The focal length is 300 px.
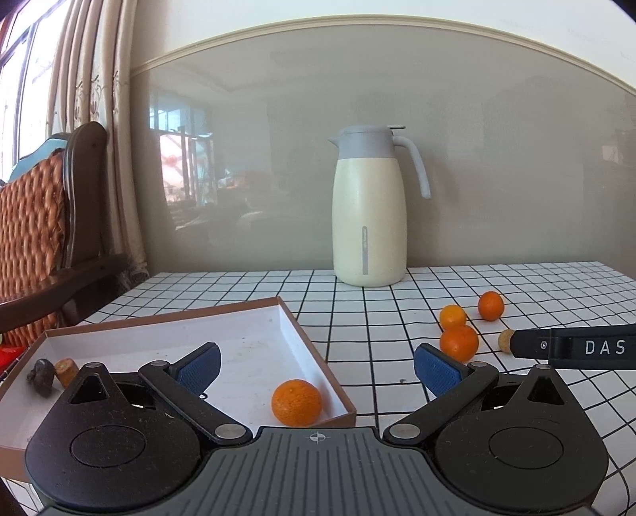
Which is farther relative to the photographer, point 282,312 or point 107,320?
point 107,320

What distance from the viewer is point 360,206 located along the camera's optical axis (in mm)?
453

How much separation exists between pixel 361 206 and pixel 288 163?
8.33 inches

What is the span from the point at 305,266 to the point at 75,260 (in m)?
0.511

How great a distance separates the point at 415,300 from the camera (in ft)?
1.406

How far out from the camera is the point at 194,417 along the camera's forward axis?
2.50 inches

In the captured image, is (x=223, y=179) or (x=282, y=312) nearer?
(x=282, y=312)

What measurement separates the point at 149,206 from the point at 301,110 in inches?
16.73

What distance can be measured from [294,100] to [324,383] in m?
0.544

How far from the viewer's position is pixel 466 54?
0.452 m

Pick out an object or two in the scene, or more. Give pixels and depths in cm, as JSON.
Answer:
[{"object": "shallow brown box", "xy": [314, 357], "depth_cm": 23.6}]

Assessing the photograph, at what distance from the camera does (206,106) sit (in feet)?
1.802

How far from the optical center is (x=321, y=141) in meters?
0.554

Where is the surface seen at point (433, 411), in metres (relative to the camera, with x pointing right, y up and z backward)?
(0.030, -0.036, -0.068)

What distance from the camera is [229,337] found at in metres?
0.338

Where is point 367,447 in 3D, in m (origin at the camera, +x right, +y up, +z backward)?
(0.011, -0.037, -0.056)

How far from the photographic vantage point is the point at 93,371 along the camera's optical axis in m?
0.074

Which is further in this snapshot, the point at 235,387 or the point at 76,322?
the point at 76,322
